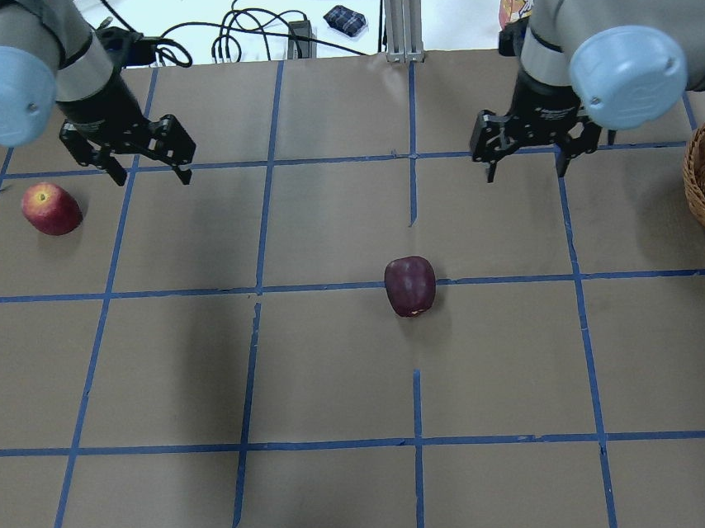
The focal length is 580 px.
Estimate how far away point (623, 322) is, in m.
0.839
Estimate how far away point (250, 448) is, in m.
0.796
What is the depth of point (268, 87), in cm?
106.7
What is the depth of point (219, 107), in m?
1.051
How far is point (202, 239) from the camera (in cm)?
94.0
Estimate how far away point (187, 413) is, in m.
0.823
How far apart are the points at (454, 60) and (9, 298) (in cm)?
85.2
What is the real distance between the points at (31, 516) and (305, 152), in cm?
67.3
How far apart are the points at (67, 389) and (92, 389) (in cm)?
3.8
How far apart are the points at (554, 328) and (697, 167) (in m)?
0.337
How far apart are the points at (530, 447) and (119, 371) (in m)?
0.605
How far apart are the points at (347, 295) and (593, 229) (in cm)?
40.1
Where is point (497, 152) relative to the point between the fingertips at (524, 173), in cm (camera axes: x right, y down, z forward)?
-4.5, -1.3, -5.8
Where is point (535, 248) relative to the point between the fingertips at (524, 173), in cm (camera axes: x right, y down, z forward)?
5.0, 8.5, 15.6
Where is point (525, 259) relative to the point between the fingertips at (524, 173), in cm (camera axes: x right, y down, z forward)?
3.3, 10.2, 15.0
